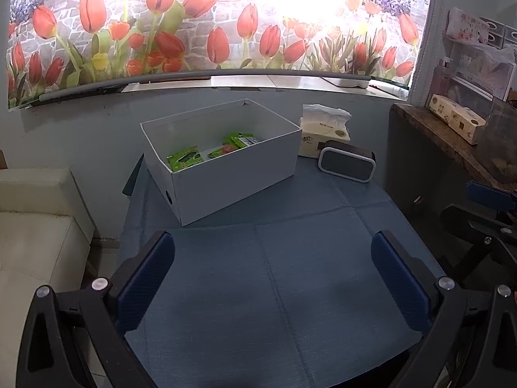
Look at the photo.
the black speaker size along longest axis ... 138 millimetres
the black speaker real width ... 81 millimetres
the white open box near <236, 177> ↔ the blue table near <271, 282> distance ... 195 millimetres
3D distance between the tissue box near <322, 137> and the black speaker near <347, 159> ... 87 millimetres
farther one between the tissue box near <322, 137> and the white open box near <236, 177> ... The tissue box
